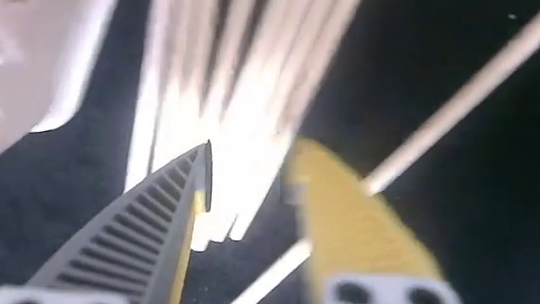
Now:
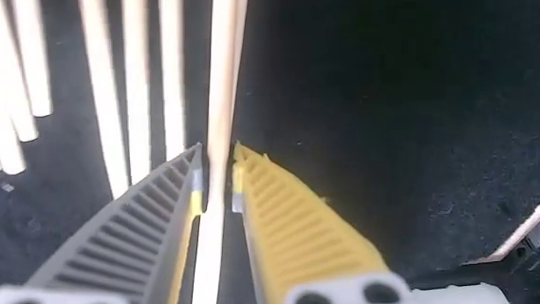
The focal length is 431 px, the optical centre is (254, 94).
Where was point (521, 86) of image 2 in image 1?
out of view
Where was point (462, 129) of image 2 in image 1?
out of view
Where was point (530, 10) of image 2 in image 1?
out of view
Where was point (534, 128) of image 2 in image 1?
out of view
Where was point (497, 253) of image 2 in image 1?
out of view
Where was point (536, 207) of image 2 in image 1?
out of view
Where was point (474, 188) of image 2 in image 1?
out of view
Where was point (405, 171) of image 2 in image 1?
[520, 285]
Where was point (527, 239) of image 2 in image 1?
out of view
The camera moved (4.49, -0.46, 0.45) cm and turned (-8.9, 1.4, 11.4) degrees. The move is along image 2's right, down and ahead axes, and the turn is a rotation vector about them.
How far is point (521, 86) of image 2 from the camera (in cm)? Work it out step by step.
Match in image 1: out of view, so can't triangulate
Estimated depth ≈ 14.5 cm
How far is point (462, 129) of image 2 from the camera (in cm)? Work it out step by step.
Match in image 1: out of view, so can't triangulate
Estimated depth ≈ 15.2 cm
